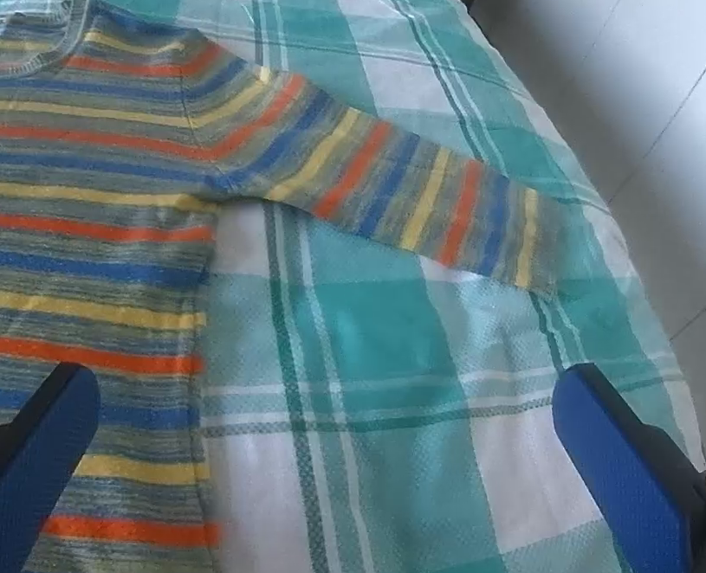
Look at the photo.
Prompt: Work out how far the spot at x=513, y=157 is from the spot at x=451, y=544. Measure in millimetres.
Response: 327 millimetres

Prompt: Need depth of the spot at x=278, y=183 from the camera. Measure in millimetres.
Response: 330 millimetres

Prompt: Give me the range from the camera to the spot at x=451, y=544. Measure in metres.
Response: 0.230 metres

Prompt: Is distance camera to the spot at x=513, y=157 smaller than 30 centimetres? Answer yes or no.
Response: No

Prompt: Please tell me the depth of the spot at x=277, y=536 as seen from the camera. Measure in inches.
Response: 8.2 inches

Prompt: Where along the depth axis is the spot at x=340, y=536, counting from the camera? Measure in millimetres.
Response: 217 millimetres

